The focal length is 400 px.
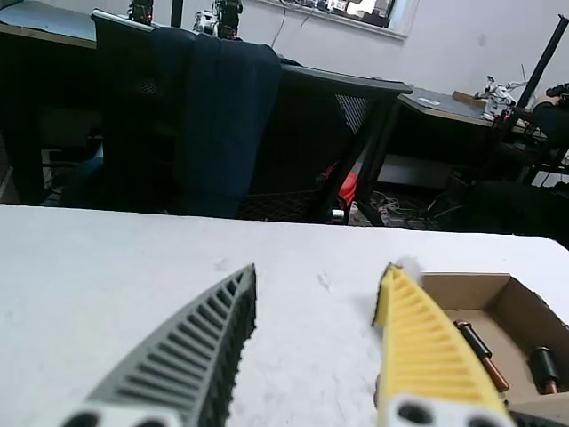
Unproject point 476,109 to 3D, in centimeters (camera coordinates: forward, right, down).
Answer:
(198.7, 97.7, -48.5)

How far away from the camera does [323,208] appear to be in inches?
30.00

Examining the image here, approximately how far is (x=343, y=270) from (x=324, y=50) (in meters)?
1.855

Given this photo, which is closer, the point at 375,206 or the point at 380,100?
the point at 380,100

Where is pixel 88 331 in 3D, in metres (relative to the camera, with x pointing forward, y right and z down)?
(0.286, -0.134, 0.087)

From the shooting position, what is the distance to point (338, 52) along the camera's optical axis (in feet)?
6.800

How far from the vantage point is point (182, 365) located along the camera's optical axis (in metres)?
0.088

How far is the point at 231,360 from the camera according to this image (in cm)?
9.7

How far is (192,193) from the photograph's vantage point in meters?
0.495

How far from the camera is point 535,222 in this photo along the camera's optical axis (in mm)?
1459

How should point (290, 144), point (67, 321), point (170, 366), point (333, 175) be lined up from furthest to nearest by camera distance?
point (333, 175)
point (290, 144)
point (67, 321)
point (170, 366)

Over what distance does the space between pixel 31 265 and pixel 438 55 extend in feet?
7.586

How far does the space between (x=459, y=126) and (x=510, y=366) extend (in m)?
1.783

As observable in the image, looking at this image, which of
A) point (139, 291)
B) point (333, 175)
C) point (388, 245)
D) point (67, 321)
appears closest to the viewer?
point (67, 321)

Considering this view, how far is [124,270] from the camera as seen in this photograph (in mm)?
345

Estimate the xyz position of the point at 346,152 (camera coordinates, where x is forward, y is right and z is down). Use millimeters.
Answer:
(700, 120, -97)

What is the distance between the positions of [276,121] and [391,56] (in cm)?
181.6

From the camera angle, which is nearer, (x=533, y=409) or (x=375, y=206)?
(x=533, y=409)

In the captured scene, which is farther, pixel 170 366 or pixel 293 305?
pixel 293 305

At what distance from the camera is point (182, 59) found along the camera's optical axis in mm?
427

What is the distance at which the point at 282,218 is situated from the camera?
741 millimetres

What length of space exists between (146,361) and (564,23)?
8.142ft

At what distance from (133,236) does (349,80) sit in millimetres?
370
